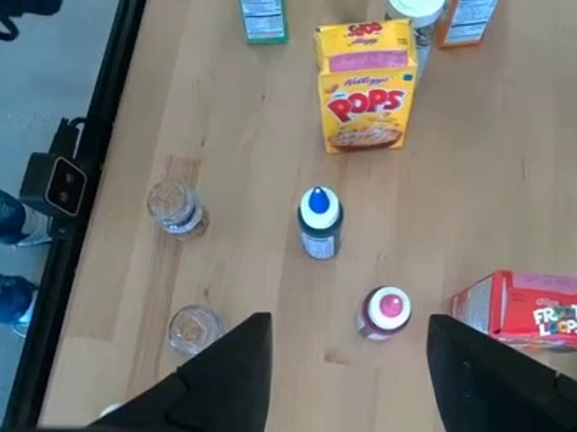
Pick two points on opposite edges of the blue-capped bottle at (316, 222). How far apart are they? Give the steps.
True size ≈ 3.2 cm
Endpoints: (297, 222), (342, 222)
Size in pixels = 342 − 297 = 45 px
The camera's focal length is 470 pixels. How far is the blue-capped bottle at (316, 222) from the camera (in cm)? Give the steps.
Depth = focal length × true size / size in pixels = 470 × 3.2 / 45 = 33.4 cm
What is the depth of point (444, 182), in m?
0.429
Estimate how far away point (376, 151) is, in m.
0.440
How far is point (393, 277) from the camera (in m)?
0.410
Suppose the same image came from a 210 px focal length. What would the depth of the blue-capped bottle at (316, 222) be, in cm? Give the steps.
Depth = focal length × true size / size in pixels = 210 × 3.2 / 45 = 14.9 cm
